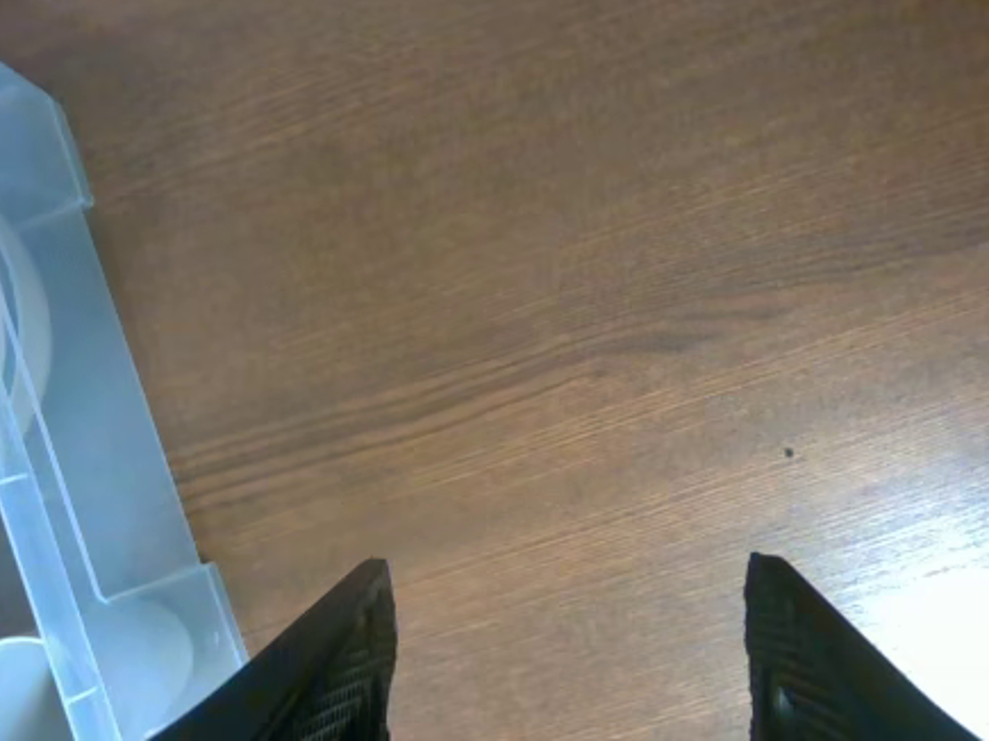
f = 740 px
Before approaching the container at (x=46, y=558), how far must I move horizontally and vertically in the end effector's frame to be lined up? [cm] Left 18.2 cm, down 11.1 cm.
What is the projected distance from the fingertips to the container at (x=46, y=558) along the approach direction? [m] Approximately 0.130 m.
